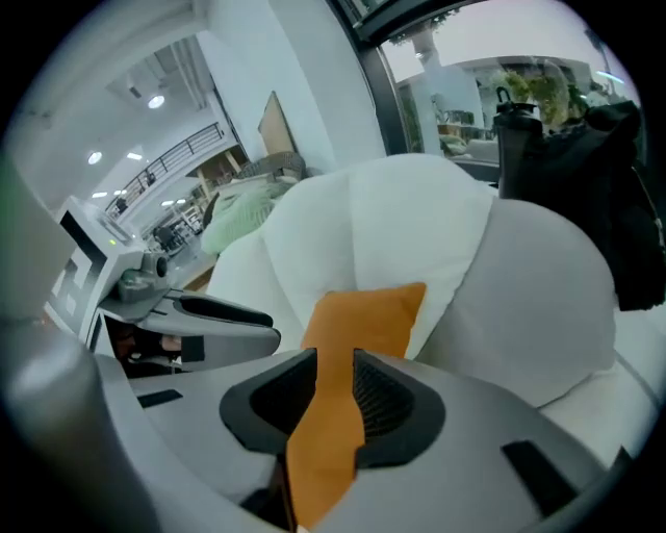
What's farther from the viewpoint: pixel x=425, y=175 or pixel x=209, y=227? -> Pixel x=209, y=227.
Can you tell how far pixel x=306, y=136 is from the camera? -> 539 mm.
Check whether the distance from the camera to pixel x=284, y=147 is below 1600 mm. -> Yes.
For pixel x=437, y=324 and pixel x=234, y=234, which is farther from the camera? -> Pixel x=234, y=234.
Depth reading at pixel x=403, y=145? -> 539 mm.
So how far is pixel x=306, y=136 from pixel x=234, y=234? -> 513 mm.
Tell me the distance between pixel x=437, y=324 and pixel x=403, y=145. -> 736 mm.
